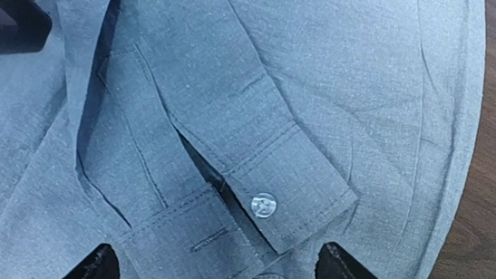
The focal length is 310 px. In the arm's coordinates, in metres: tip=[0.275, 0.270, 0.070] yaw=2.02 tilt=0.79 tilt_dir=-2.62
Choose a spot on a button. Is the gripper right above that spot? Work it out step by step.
Button: pixel (264, 205)
Going straight down, the gripper lands at: (224, 250)
Offset right in the picture ≈ 0.019 m
Offset up in the picture ≈ 0.021 m
Picture right, in the arm's axes = (cos(yaw), sin(yaw)) = (cos(2.02), sin(2.02)) = (-0.434, 0.901)
Picture up, in the arm's axes = (-sin(yaw), cos(yaw)) = (-0.901, -0.434)
Move = offset right × picture right + offset up × picture up = 0.019 × (-0.434, 0.901) + 0.021 × (-0.901, -0.434) = (-0.027, 0.008) m
Goal = tip + move = (0.275, 0.270) + (-0.027, 0.008) = (0.248, 0.278) m
Distance to move = √((-0.027)² + 0.008²) = 0.028 m
Lined up (within 0.02 m)? 0.028 ≥ 0.02, so no
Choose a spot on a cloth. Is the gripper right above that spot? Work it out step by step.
Cloth: pixel (256, 40)
Going straight down, the gripper lands at: (224, 250)
Offset right in the picture ≈ 0.021 m
Offset up in the picture ≈ 0.110 m
Picture right, in the arm's axes = (cos(yaw), sin(yaw)) = (cos(2.02), sin(2.02)) = (-0.434, 0.901)
Picture up, in the arm's axes = (-sin(yaw), cos(yaw)) = (-0.901, -0.434)
Move = offset right × picture right + offset up × picture up = 0.021 × (-0.434, 0.901) + 0.110 × (-0.901, -0.434) = (-0.108, -0.029) m
Goal = tip + move = (0.275, 0.270) + (-0.108, -0.029) = (0.167, 0.241) m
Distance to move = √((-0.108)² + (-0.029)²) = 0.112 m
Lined up (within 0.02 m)? 0.112 ≥ 0.02, so no
